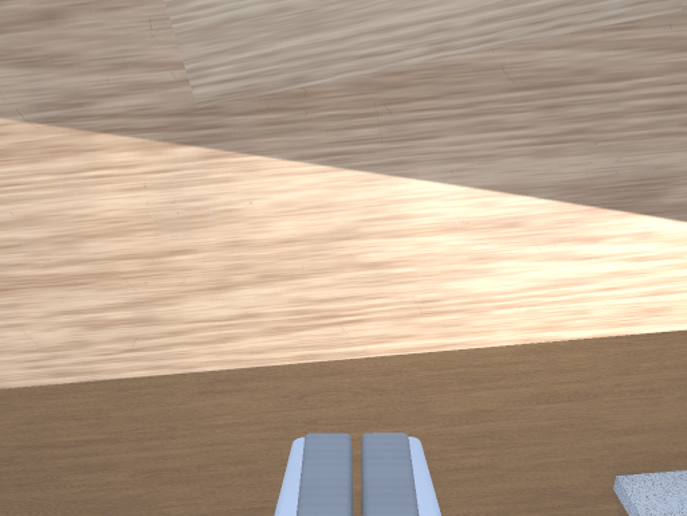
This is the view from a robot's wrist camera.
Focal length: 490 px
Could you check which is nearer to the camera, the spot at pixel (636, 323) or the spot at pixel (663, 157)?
spot at pixel (663, 157)
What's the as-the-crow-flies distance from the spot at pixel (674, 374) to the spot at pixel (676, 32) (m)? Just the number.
1.321
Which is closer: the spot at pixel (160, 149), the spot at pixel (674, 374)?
spot at pixel (160, 149)
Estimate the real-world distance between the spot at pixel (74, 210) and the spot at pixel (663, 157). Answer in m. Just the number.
0.355
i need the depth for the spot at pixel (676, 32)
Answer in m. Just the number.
0.262
